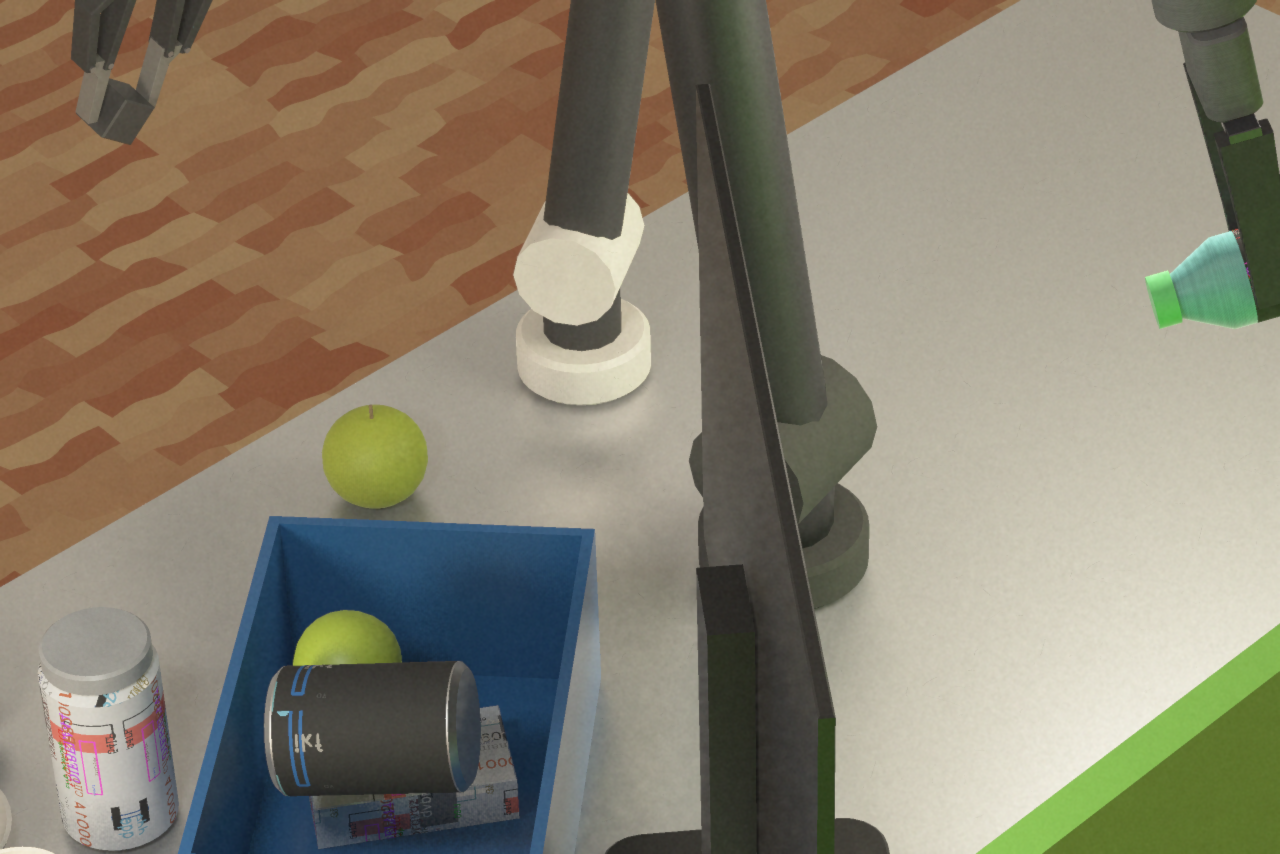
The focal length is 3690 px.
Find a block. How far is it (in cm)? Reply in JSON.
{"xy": [121, 113], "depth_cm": 251.1}
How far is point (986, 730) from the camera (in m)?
2.260
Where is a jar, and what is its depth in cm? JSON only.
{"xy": [107, 728], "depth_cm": 212.9}
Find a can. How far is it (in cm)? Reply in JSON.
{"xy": [373, 728], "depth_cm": 205.2}
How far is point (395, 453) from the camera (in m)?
2.407
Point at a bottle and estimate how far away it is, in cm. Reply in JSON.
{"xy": [1209, 288], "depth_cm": 202.3}
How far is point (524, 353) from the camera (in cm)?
252.6
